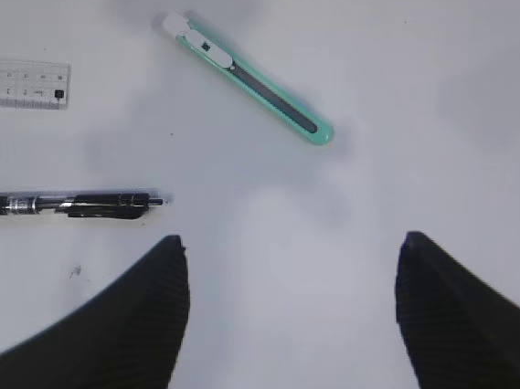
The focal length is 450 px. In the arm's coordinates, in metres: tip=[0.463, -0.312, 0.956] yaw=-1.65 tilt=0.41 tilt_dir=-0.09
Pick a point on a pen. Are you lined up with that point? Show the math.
Pen: at (112, 205)
Spot straight below the gripper: (283, 186)
Offset right in the image ≈ -0.105 m
Offset up in the image ≈ -0.009 m
Image right, in the arm's axes = (cos(yaw), sin(yaw)) = (cos(-1.65), sin(-1.65)) = (-0.079, -0.997)
Image up, in the arm's axes = (-sin(yaw), cos(yaw)) = (0.997, -0.079)
Move = offset right · image right + offset up · image up = -0.105 · (-0.079, -0.997) + (-0.009) · (0.997, -0.079) = (-0.001, 0.105) m
Target = tip + move = (0.463, -0.312) + (-0.001, 0.105) = (0.462, -0.207) m
Distance to move = √((-0.001)² + 0.105²) = 0.105 m
Lined up (within 0.02 m)? 0.105 ≥ 0.02, so no
